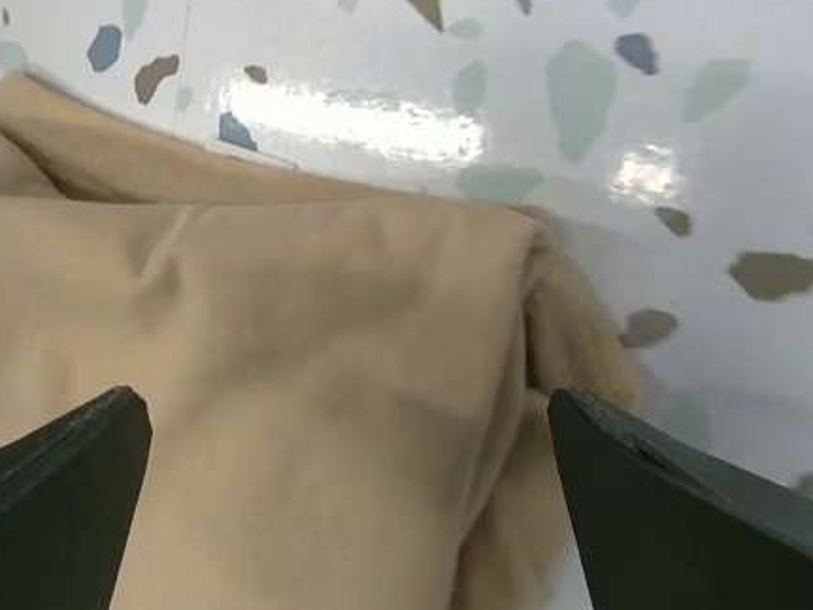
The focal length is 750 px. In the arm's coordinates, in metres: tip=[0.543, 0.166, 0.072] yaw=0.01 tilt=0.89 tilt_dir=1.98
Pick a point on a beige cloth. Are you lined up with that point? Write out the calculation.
Beige cloth: at (348, 352)
Going straight down, the gripper lands at: (388, 388)
Gap right in the image ≈ -0.010 m
Gap up in the image ≈ 0.008 m
Image right, in the arm's axes = (cos(yaw), sin(yaw)) = (cos(0.01), sin(0.01)) = (1.000, 0.010)
Image up, in the arm's axes = (-sin(yaw), cos(yaw)) = (-0.010, 1.000)
Move = gap right × image right + gap up × image up = -0.010 × (1.000, 0.010) + 0.008 × (-0.010, 1.000) = (-0.010, 0.008) m
Target = tip + move = (0.543, 0.166) + (-0.010, 0.008) = (0.533, 0.174) m
Length of the move = √((-0.010)² + 0.008²) = 0.013 m
Lined up (within 0.02 m)? 0.013 < 0.02, so yes
